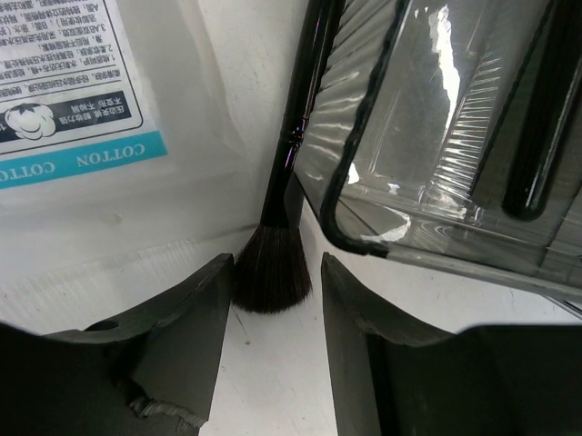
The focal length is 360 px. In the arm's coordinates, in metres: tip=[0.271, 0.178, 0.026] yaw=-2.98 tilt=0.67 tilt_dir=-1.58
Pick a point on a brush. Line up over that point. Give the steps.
Brush: pixel (271, 272)
Going straight down, the gripper lands at: (274, 257)
Gap right in the image ≈ -0.001 m
Gap up in the image ≈ -0.007 m
Image right, in the arm's axes = (cos(yaw), sin(yaw)) = (cos(-2.98), sin(-2.98)) = (-0.987, -0.161)
Image up, in the arm's axes = (-sin(yaw), cos(yaw)) = (0.161, -0.987)
Move = gap right × image right + gap up × image up = -0.001 × (-0.987, -0.161) + (-0.007) × (0.161, -0.987) = (0.000, 0.007) m
Goal = tip + move = (0.271, 0.178) + (0.000, 0.007) = (0.271, 0.185) m
Length of the move = √(0.000² + 0.007²) = 0.007 m
Lined up before the move (within 0.02 m)? 0.007 < 0.02, so yes
